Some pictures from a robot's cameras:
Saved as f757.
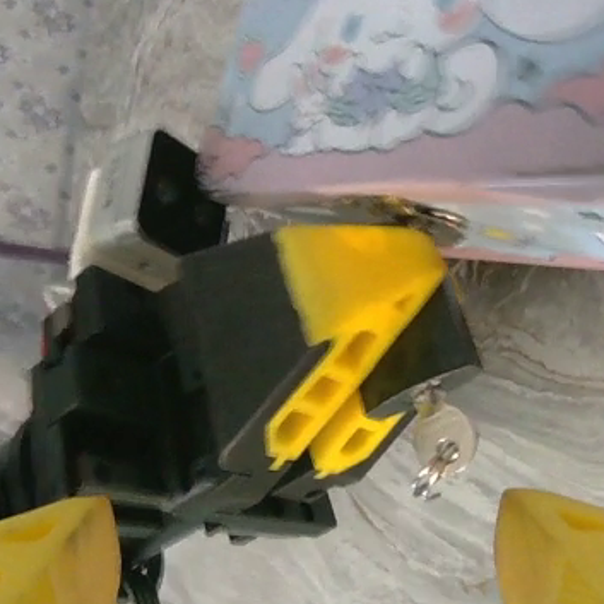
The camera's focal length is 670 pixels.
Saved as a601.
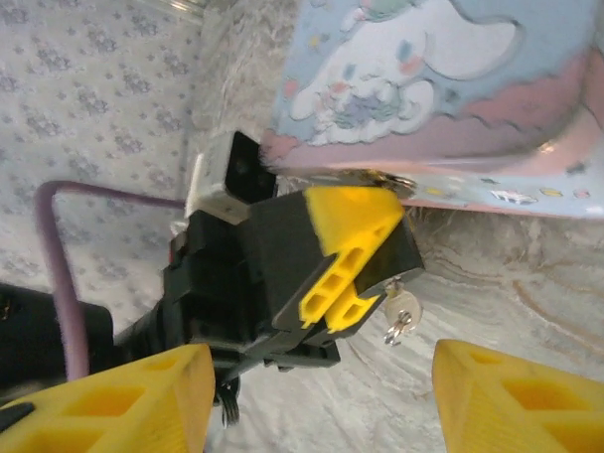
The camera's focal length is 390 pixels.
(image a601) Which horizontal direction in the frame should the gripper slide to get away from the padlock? left
